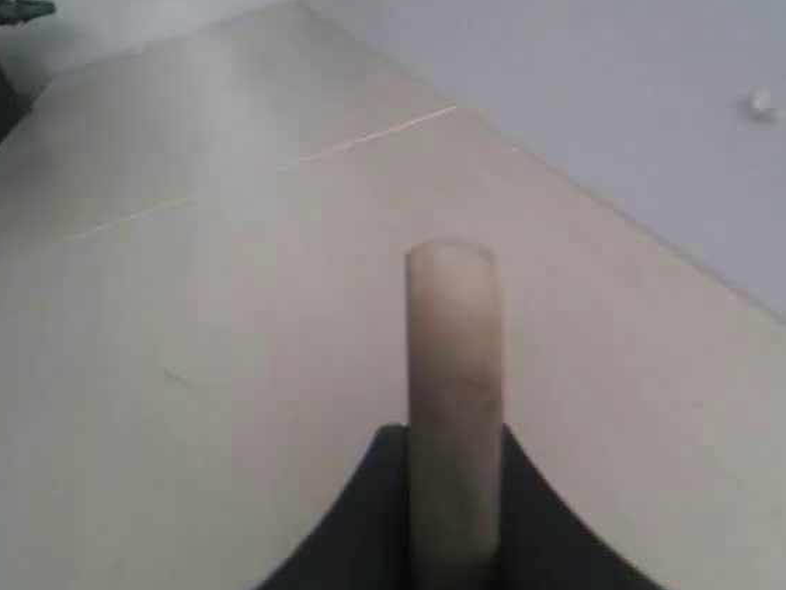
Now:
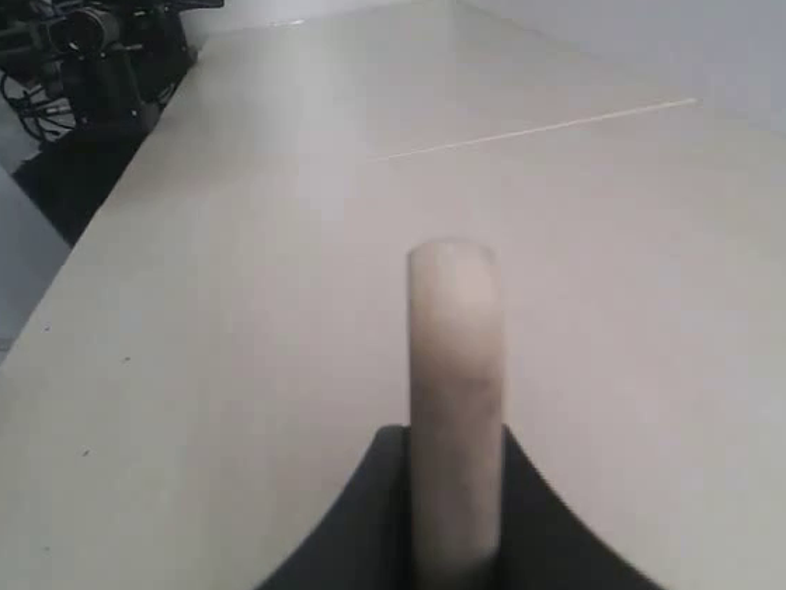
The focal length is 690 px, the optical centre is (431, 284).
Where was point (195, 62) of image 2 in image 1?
[29, 111]
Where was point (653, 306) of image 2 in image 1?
[316, 365]
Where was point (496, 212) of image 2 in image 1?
[225, 267]
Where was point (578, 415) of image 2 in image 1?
[192, 507]
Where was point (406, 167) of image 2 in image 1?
[167, 220]
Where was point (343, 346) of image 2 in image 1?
[14, 453]
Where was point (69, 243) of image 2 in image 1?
out of view
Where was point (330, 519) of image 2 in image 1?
on the gripper
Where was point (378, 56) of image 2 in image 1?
[201, 81]
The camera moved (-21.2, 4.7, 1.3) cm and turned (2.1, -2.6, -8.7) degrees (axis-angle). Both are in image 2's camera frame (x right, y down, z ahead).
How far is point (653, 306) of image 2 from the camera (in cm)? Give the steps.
In image 1: (316, 365)
Lens distortion: small
Corrected for the turn = (316, 365) rotated by (-2.1, 2.6, 8.7) degrees = (335, 374)
Parallax in x = 335 − 653 = -318 px
Pixels from centre = 335 − 431 = -96 px
Depth = (focal length × move right − pixels from centre × move ahead) / parallax = (690 × (-21.2) − (-96) × 1.3) / (-318) = (-14628 − (-124.8)) / (-318) = -14503.2 / (-318) = 45.6 cm
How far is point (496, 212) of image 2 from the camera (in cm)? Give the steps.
In image 1: (225, 267)
Lens distortion: small
Corrected for the turn = (225, 267) rotated by (-2.1, 2.6, 8.7) degrees = (262, 264)
Parallax in x = 262 − 496 = -234 px
Pixels from centre = 262 − 431 = -169 px
Depth = (focal length × move right − pixels from centre × move ahead) / parallax = (690 × (-21.2) − (-169) × 1.3) / (-234) = (-14628 − (-219.7)) / (-234) = -14408.3 / (-234) = 61.6 cm
